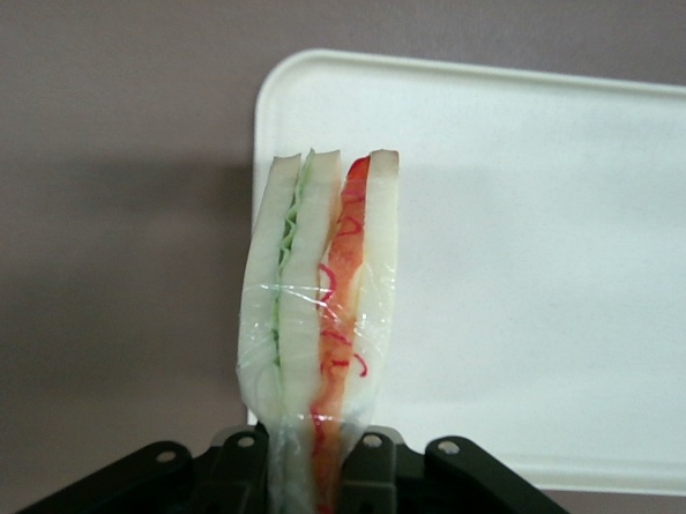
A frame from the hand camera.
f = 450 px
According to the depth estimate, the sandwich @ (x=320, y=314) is 14.2 centimeters from the camera.
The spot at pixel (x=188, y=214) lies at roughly 26.3 centimeters from the camera.
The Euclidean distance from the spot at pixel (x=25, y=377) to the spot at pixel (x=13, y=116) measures 16.4 centimeters.
